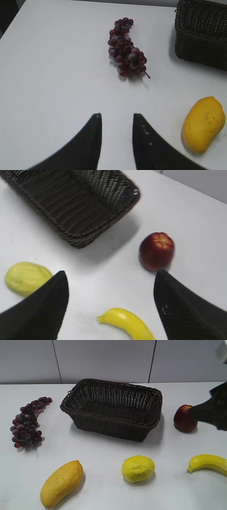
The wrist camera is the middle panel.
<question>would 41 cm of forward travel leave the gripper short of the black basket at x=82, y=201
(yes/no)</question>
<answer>No.</answer>
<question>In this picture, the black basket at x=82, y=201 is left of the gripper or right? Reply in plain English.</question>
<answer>Measured against the claw, the black basket at x=82, y=201 lies left.</answer>
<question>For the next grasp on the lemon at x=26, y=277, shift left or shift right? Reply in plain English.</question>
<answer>To center on the lemon at x=26, y=277, the arm must translate left.</answer>
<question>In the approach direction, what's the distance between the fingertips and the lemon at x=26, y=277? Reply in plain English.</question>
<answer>The forward distance from the fingertips along the tool axis to the lemon at x=26, y=277 is 0.144 m.</answer>
